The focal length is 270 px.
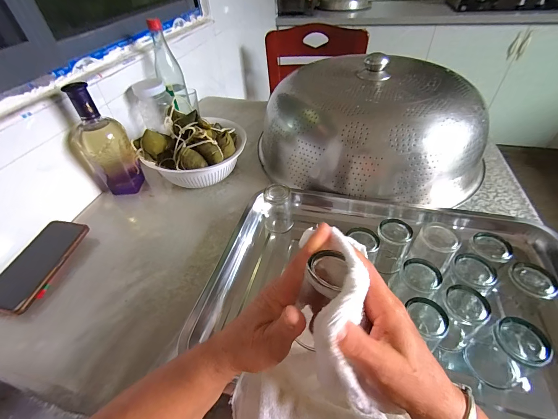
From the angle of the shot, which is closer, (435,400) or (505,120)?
(435,400)

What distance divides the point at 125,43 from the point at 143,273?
0.554 m

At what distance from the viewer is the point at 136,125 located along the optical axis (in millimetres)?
670

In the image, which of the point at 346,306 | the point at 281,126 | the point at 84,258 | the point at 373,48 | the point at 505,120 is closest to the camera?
the point at 346,306

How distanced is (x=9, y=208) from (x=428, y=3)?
2.292 m

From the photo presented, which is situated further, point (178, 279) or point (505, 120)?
point (505, 120)

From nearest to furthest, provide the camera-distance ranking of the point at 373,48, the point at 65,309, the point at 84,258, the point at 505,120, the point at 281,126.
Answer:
1. the point at 65,309
2. the point at 84,258
3. the point at 281,126
4. the point at 373,48
5. the point at 505,120

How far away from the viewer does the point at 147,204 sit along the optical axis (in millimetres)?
580

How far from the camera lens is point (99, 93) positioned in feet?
1.853

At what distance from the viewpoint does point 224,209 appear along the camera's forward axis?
54.8 cm

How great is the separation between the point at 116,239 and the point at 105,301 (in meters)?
0.136

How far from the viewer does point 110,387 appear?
325mm

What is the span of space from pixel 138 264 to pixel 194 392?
0.274 meters

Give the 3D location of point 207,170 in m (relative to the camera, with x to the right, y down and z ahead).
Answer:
(-0.137, -0.075, 0.521)

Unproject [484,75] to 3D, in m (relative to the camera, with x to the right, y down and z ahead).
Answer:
(1.184, -0.774, 1.565)

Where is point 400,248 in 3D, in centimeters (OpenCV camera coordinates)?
(17.5, 5.6, 39.0)

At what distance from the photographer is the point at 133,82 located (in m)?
0.632

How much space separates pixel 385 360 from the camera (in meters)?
0.188

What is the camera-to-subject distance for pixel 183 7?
0.835 m

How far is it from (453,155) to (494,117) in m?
1.733

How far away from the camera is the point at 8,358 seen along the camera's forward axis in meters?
0.343

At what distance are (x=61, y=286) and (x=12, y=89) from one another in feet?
1.065

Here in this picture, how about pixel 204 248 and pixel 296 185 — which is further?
pixel 296 185
